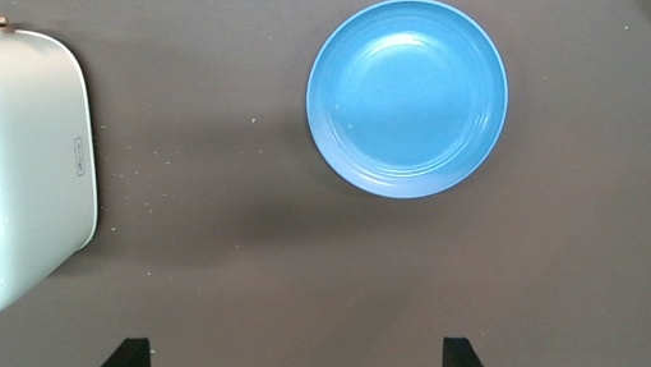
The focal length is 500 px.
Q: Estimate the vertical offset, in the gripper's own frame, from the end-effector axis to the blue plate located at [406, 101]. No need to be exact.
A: Jog 0.09 metres up.
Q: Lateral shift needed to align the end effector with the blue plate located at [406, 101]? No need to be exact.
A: Best guess: 0.09 metres to the right.
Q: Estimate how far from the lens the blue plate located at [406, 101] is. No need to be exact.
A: 0.50 metres, roughly.
